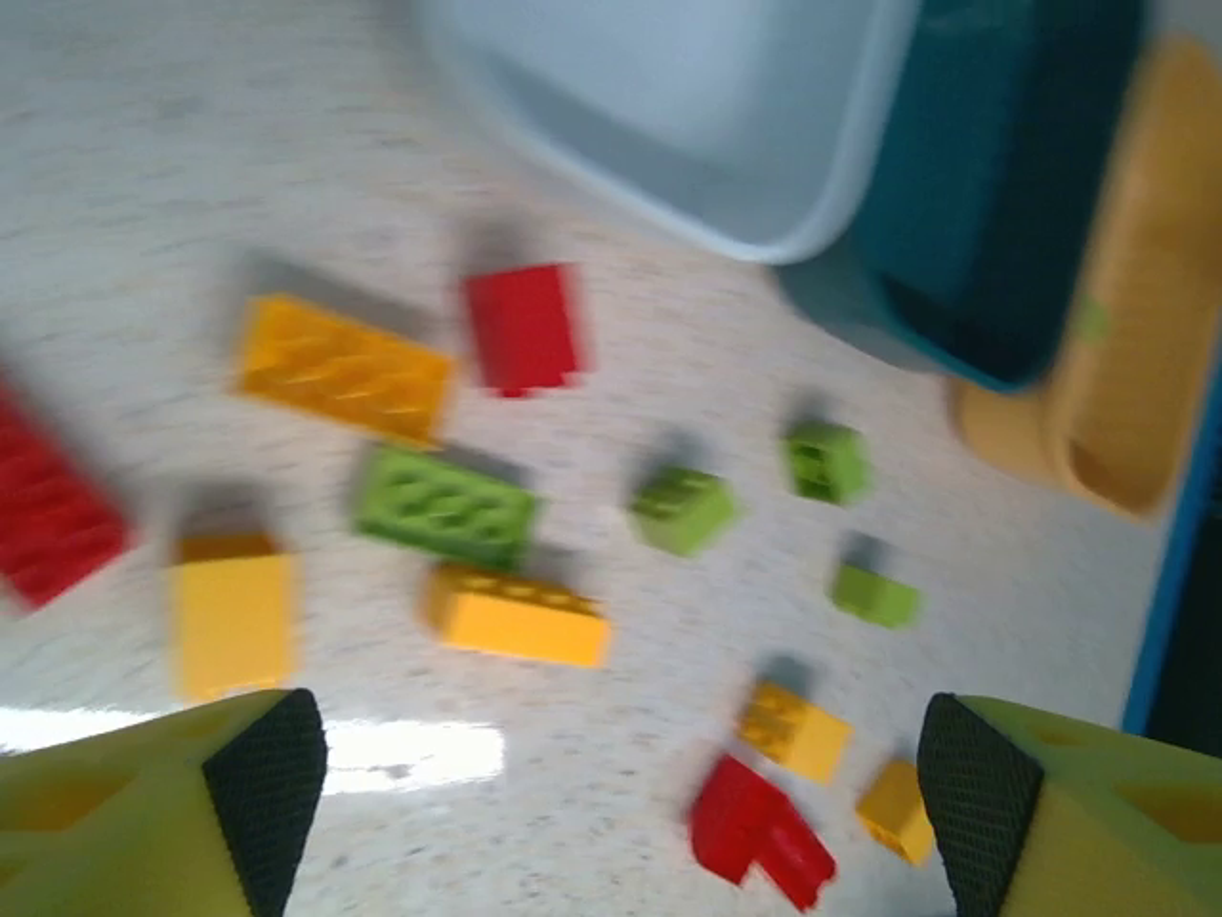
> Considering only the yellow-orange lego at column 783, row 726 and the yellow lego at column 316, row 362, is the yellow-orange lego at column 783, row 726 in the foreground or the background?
the background
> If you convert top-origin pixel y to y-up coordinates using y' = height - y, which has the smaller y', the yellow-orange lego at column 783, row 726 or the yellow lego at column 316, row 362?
the yellow-orange lego
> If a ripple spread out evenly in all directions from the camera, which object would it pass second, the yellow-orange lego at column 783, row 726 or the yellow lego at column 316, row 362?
the yellow-orange lego
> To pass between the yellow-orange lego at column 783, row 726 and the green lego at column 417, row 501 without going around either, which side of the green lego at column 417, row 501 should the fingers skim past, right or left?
right
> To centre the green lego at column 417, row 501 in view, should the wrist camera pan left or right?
left
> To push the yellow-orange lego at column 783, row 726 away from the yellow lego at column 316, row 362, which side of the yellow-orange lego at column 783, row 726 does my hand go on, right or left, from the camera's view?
left
